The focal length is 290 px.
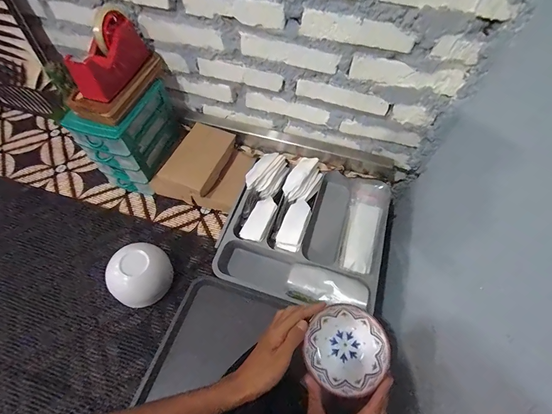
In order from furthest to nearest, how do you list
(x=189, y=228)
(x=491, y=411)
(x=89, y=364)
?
1. (x=189, y=228)
2. (x=89, y=364)
3. (x=491, y=411)

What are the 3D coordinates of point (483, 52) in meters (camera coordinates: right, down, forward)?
(0.322, -0.241, 0.453)

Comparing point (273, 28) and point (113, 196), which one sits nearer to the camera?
point (273, 28)

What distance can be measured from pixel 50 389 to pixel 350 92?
784 millimetres

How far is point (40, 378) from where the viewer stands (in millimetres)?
513

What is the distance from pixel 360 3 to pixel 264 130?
0.348 m

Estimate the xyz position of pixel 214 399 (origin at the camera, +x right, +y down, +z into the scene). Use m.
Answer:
(-0.077, 0.243, 0.366)

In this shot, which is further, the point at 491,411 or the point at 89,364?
the point at 89,364

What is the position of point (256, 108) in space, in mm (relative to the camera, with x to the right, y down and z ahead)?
(-48, -238, 699)

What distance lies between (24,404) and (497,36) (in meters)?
0.952

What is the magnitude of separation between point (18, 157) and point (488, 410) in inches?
44.02

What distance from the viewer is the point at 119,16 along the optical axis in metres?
0.551

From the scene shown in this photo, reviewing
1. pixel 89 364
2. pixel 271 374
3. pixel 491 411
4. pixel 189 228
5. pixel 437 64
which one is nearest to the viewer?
pixel 491 411

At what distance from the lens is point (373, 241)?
59.6cm

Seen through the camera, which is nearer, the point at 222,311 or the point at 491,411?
the point at 491,411

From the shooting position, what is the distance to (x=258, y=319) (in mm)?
575

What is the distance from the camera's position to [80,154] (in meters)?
0.804

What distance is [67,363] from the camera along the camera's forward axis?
21.07 inches

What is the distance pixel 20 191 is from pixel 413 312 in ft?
3.170

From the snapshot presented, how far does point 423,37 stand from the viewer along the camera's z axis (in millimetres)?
464

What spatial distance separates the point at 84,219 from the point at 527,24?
0.908m

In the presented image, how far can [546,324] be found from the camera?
0.909ft

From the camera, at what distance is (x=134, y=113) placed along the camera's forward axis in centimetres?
61.5
